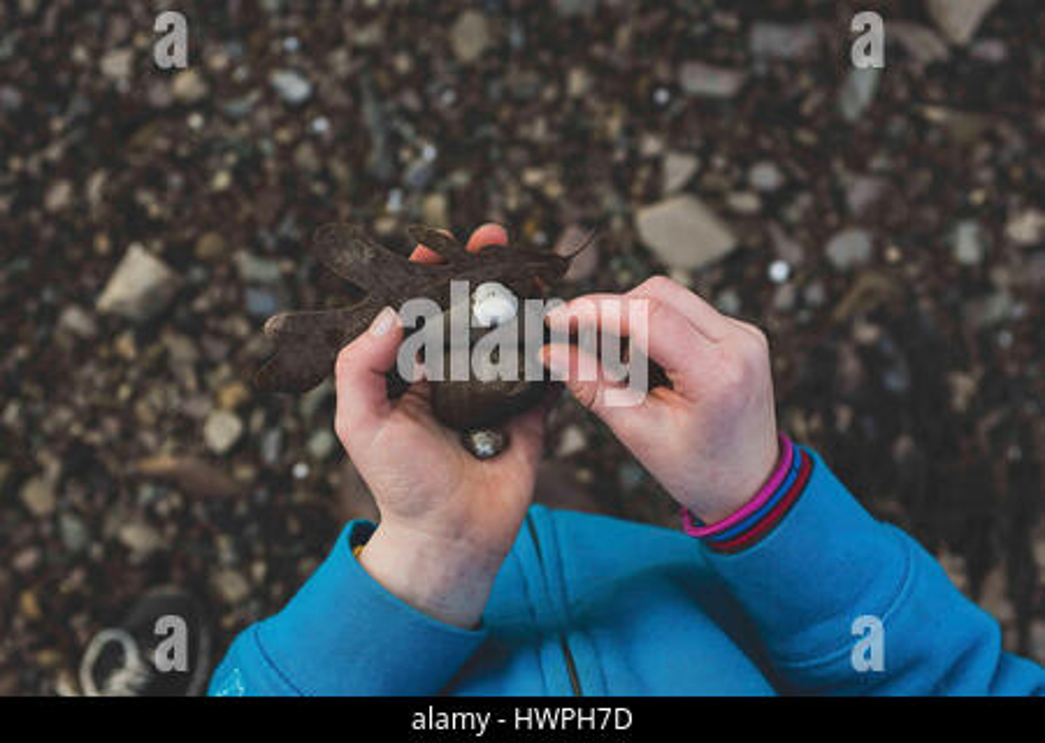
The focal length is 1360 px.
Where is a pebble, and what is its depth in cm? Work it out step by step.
Position in the image: (683, 233)
Opposite edges: (637, 217), (734, 247)
Apparent size = √((734 − 637)² + (247 − 217)²) = 102 px
Real size ≈ 6.2 cm
Depth = focal length × real size ÷ apparent size = 1360 × 6.2 ÷ 102 = 82.7 cm
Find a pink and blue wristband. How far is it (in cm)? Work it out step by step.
Position in the image: (758, 505)
Opposite edges: (709, 546), (811, 458)
Apparent size = √((811 − 709)² + (546 − 458)²) = 135 px
Real size ≈ 5.7 cm
Depth = focal length × real size ÷ apparent size = 1360 × 5.7 ÷ 135 = 57.4 cm
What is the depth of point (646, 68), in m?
0.835
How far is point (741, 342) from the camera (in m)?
0.551
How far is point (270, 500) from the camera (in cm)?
82.7
